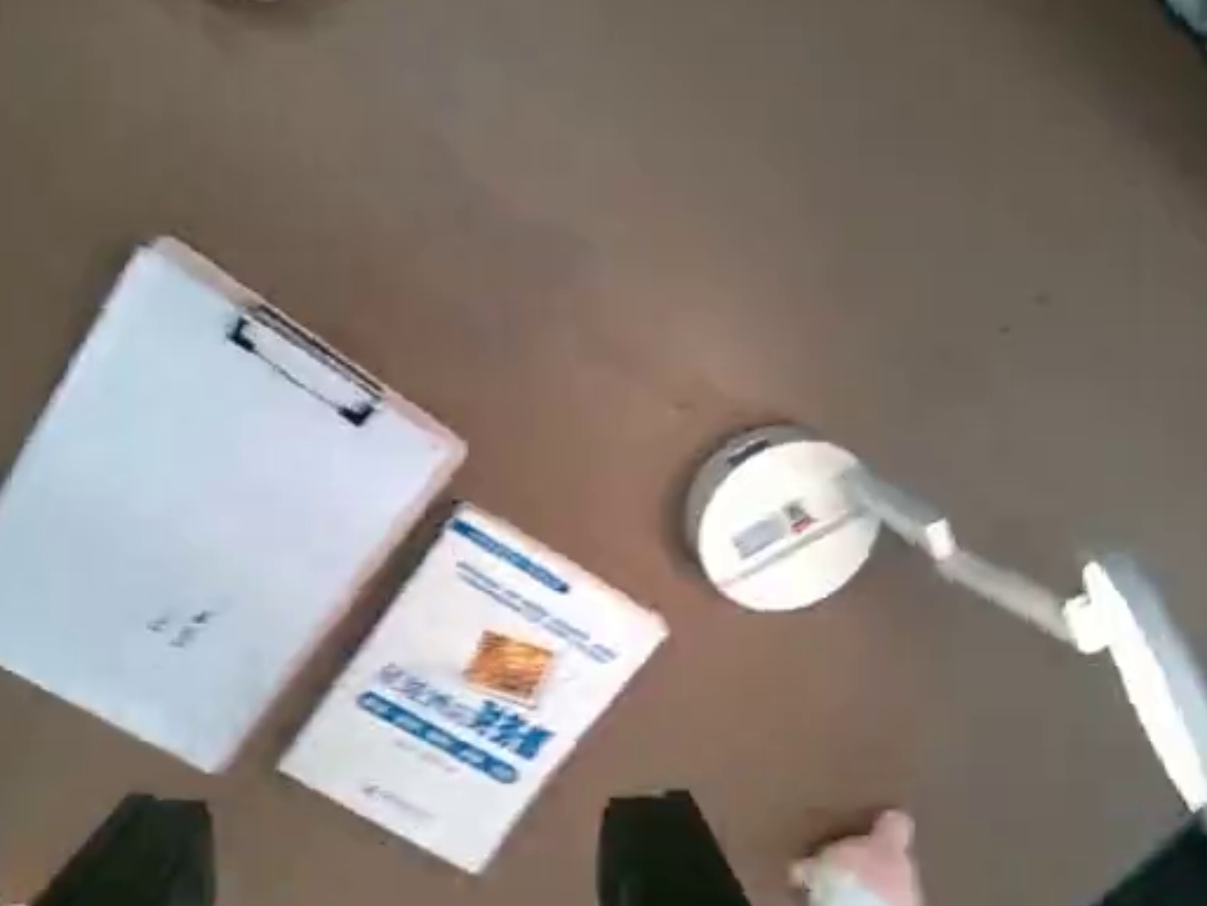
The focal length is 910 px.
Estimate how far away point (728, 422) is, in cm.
58.7
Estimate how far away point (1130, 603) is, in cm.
34.9
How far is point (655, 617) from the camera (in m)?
0.619
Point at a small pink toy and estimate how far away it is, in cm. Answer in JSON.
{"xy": [864, 893], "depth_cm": 66.8}
